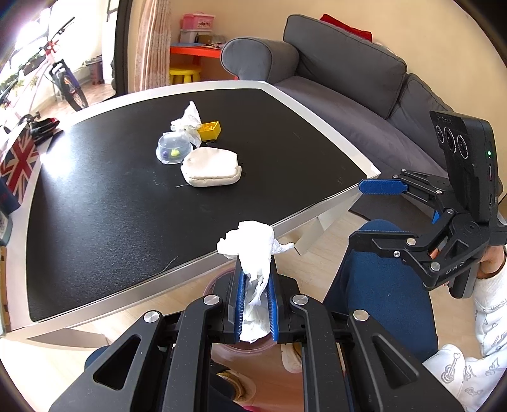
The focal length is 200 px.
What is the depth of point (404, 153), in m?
0.63
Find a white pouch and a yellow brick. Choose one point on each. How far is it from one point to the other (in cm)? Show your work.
White pouch: pixel (211, 167), depth: about 25.7 cm
Yellow brick: pixel (210, 129), depth: about 29.0 cm
Offset across the image: about 7.4 cm
Depth offset = 29.0 - 25.7 = 3.3 cm
Straight-line distance = sqrt(offset across the image^2 + depth offset^2) = sqrt(7.4^2 + 3.3^2) = 8.1 cm
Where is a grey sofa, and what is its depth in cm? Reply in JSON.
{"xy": [349, 82], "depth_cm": 86.7}
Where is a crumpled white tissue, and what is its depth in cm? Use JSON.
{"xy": [251, 243], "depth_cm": 11.2}
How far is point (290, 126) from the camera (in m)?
0.42
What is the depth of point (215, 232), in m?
0.22
